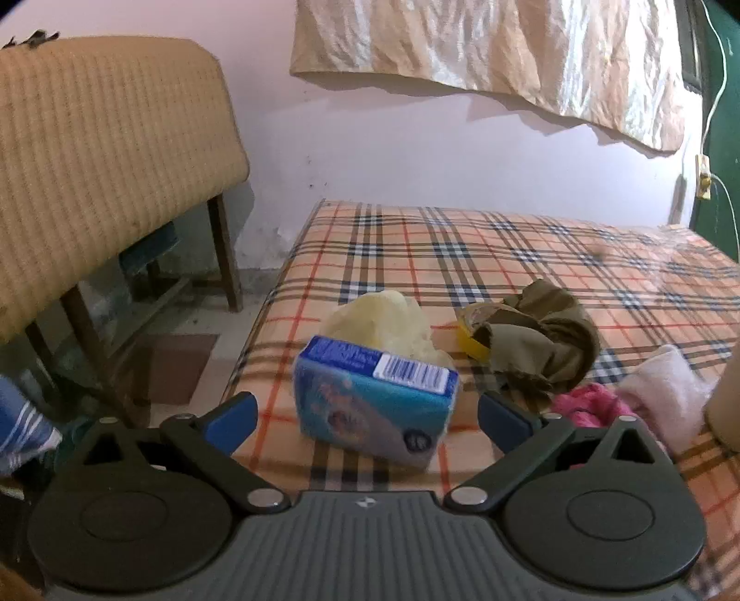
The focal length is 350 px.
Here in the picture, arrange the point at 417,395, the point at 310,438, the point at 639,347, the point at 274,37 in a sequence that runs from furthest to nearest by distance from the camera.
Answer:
the point at 274,37
the point at 639,347
the point at 310,438
the point at 417,395

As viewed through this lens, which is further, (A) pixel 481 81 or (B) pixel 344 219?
(A) pixel 481 81

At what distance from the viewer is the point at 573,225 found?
0.48 meters

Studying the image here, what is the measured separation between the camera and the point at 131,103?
40.3 centimetres

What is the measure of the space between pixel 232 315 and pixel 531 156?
103.0cm

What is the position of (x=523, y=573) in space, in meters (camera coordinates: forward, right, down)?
(0.038, 0.024, 0.040)

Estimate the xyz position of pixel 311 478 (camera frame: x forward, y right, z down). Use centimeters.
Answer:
(15.7, -2.9, 8.0)

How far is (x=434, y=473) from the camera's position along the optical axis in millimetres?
163

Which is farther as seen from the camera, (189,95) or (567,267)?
(189,95)

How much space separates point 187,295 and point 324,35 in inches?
34.82

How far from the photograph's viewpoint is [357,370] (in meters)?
0.15

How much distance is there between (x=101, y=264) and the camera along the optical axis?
1.374ft

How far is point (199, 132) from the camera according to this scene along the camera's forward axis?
1.927 feet

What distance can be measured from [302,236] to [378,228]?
100 millimetres

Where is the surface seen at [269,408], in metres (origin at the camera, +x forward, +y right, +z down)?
(0.191, -0.059, 0.053)

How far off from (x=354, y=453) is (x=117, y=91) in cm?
64.6

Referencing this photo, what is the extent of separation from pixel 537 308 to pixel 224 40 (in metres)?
1.05

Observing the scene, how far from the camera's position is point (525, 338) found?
0.18m

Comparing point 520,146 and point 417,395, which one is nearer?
point 417,395

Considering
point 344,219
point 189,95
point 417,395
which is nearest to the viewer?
point 417,395

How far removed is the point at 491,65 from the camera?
0.70 meters

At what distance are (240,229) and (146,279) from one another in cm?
42.9

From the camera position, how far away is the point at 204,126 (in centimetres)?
59.9
